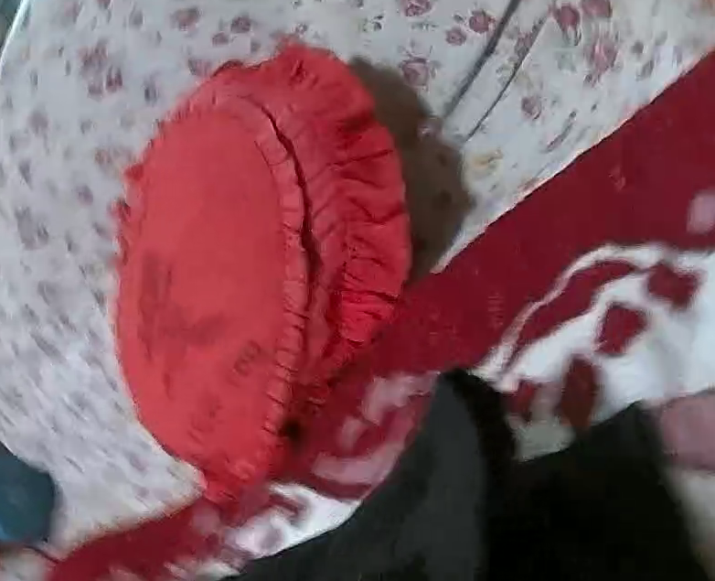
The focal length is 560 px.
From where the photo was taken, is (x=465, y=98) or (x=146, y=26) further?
(x=146, y=26)

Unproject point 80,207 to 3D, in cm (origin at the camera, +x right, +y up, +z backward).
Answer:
(-35.0, 12.5, -65.9)

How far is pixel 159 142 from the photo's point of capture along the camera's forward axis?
1.660 feet

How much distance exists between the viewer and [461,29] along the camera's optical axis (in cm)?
42.5

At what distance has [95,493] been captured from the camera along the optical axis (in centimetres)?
81.3

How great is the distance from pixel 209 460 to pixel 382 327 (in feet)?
0.742

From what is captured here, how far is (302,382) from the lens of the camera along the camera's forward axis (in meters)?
0.415

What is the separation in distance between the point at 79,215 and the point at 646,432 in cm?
69.4

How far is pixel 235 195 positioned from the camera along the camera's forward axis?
433 mm

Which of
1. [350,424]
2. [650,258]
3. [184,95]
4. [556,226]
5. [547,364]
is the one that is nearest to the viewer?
[650,258]

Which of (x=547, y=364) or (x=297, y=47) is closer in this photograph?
(x=547, y=364)

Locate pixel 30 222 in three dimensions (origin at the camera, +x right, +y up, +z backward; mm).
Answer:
(-449, 122, -692)

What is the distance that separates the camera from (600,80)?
386 millimetres

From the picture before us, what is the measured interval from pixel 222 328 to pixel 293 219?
106mm

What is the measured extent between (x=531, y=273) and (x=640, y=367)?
0.320 feet

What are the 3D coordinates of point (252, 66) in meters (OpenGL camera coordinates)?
(-0.093, 0.205, -0.473)

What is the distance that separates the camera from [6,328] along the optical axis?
2.649 feet

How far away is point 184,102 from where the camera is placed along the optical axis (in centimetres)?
48.3

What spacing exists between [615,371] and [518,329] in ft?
0.228

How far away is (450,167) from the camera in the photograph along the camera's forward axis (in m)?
0.475

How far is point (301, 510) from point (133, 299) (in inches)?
11.72

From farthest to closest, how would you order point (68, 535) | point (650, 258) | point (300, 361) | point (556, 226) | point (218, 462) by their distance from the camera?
point (68, 535) → point (218, 462) → point (300, 361) → point (556, 226) → point (650, 258)

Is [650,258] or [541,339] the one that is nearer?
[650,258]
